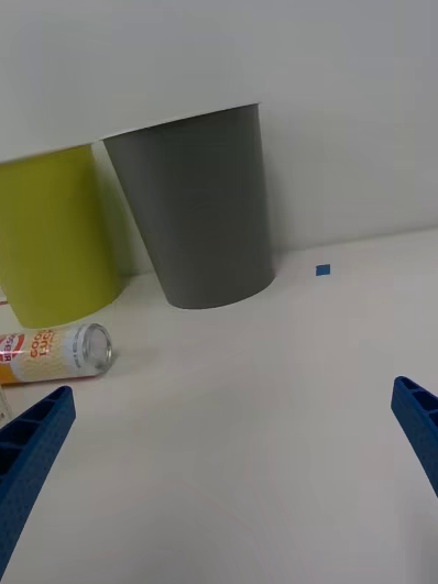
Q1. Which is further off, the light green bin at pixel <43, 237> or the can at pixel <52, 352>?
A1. I'd go with the light green bin.

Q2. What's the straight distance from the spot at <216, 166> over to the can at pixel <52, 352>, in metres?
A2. Roughly 0.261 metres in a straight line.

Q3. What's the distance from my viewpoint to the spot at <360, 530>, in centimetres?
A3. The camera is 23.1 centimetres from the spot at <360, 530>.

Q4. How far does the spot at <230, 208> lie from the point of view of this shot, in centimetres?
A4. 50.4 centimetres.

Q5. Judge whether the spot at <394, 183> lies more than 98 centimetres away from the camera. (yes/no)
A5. no

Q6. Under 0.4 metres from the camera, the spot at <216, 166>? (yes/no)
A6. no

